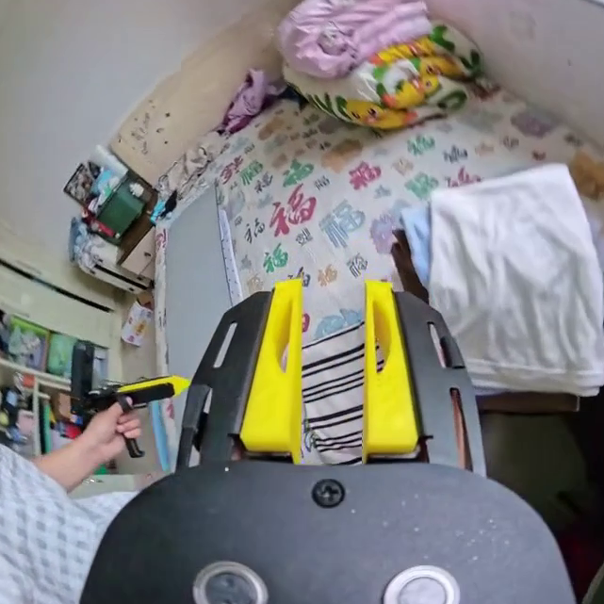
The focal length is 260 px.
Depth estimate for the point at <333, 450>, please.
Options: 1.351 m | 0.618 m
0.618 m

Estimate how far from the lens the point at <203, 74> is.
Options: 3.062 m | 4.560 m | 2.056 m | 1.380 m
1.380 m

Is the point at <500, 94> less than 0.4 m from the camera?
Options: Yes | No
No

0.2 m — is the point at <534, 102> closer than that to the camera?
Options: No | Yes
No

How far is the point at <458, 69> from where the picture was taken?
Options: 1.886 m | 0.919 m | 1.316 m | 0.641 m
0.641 m

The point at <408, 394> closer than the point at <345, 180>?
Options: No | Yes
Yes

